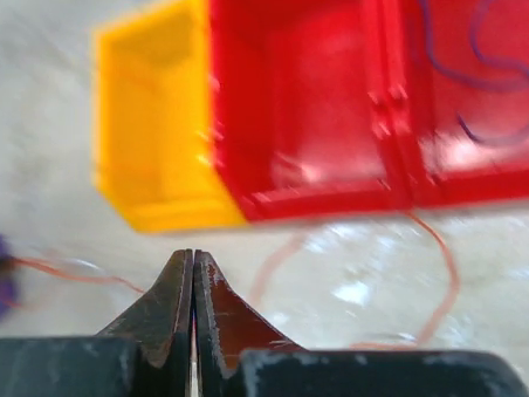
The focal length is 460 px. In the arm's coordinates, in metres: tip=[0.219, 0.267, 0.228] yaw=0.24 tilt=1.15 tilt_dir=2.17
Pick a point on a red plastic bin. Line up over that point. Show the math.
Red plastic bin: pixel (304, 144)
Spot straight below the gripper: (391, 269)
Error right in the picture ≈ -0.058 m
Error up in the picture ≈ 0.096 m
Picture right, in the arm's axes = (cos(yaw), sin(yaw)) = (cos(0.24), sin(0.24)) = (0.971, 0.238)
Picture up, in the arm's axes = (-sin(yaw), cos(yaw)) = (-0.238, 0.971)
Move = error right · picture right + error up · picture up = -0.058 · (0.971, 0.238) + 0.096 · (-0.238, 0.971) = (-0.079, 0.079) m
Target = tip + move = (0.219, 0.267) + (-0.079, 0.079) = (0.140, 0.346) m
Distance to move = √((-0.079)² + 0.079²) = 0.112 m
Lined up before the move (within 0.02 m)? 0.112 ≥ 0.02, so no
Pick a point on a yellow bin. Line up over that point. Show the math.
Yellow bin: pixel (157, 176)
Spot straight below the gripper: (391, 269)
Error right in the picture ≈ -0.206 m
Error up in the picture ≈ 0.089 m
Picture right, in the arm's axes = (cos(yaw), sin(yaw)) = (cos(0.24), sin(0.24)) = (0.971, 0.238)
Picture up, in the arm's axes = (-sin(yaw), cos(yaw)) = (-0.238, 0.971)
Move = error right · picture right + error up · picture up = -0.206 · (0.971, 0.238) + 0.089 · (-0.238, 0.971) = (-0.221, 0.037) m
Target = tip + move = (0.219, 0.267) + (-0.221, 0.037) = (-0.002, 0.304) m
Distance to move = √((-0.221)² + 0.037²) = 0.224 m
Lined up before the move (within 0.02 m)? 0.224 ≥ 0.02, so no
